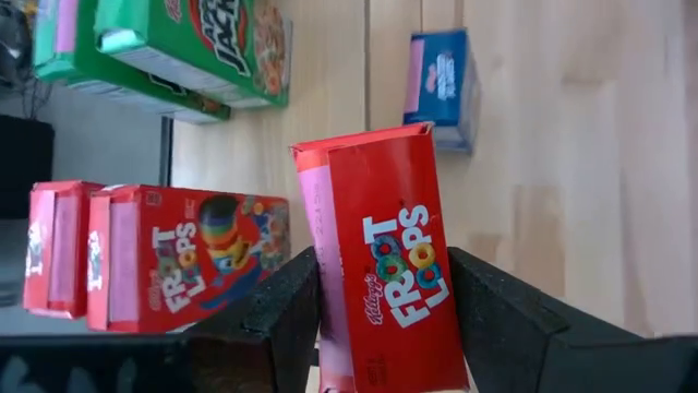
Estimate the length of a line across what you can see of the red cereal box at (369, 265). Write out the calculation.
True size ≈ 3.3 cm
Edges: (321, 273), (446, 255)
Size in the image = √((446 − 321)² + (273 − 255)²) = 126 px
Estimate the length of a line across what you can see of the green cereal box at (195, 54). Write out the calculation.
True size ≈ 12.3 cm
Edges: (108, 54), (289, 54)
Size in the image = 289 − 108 = 181 px
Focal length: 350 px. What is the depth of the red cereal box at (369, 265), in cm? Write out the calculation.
Distance = focal length × true size / size in the image = 350 × 3.3 / 126 = 9.2 cm
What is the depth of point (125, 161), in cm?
184.5
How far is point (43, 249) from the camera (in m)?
0.186
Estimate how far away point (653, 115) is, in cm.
29.9
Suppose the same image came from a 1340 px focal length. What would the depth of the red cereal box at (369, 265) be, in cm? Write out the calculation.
Distance = focal length × true size / size in the image = 1340 × 3.3 / 126 = 35.1 cm
